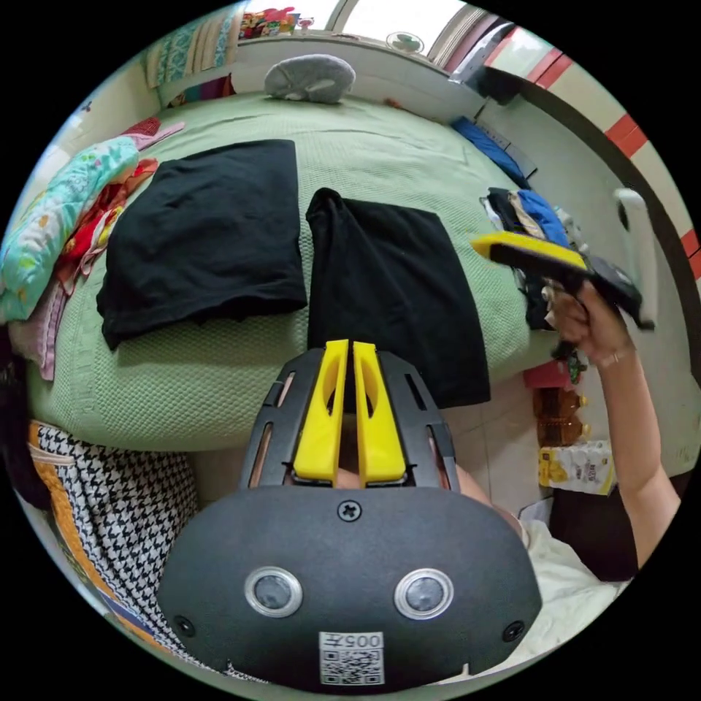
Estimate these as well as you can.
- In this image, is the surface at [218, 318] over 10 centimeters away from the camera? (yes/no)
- yes
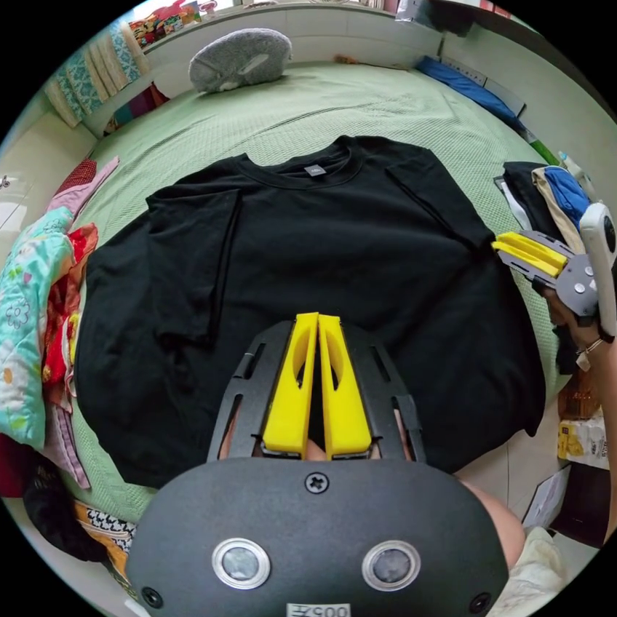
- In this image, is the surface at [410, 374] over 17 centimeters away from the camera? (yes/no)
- yes
